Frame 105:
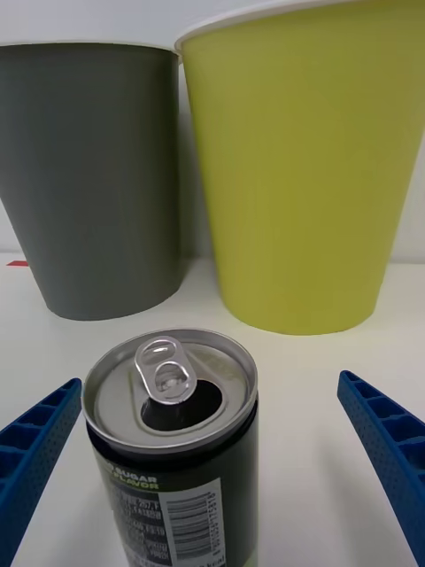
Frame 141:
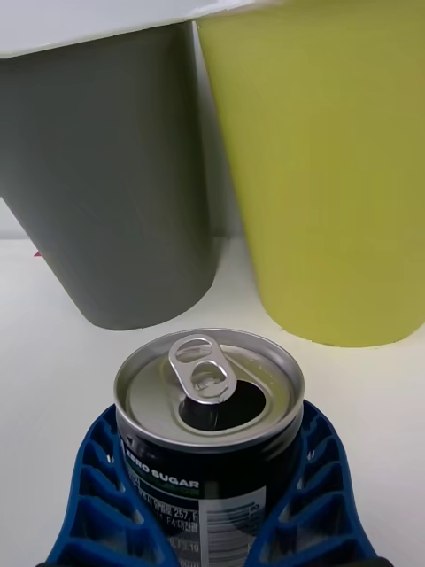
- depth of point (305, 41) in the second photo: 14.4 cm
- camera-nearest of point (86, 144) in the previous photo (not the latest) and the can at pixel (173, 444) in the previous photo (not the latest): The can at pixel (173, 444) in the previous photo (not the latest)
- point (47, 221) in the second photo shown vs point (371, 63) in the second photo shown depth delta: 11.7 cm
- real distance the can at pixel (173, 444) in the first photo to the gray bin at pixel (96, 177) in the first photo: 24.9 cm
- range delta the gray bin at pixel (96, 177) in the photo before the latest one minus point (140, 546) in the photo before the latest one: 17.9 cm
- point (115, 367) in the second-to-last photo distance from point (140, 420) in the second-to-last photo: 2.4 cm
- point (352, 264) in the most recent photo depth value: 22.4 cm
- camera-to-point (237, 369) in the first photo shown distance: 10.7 cm
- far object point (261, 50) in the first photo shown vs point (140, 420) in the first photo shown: Point (261, 50) in the first photo shown
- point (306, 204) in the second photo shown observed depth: 20.3 cm
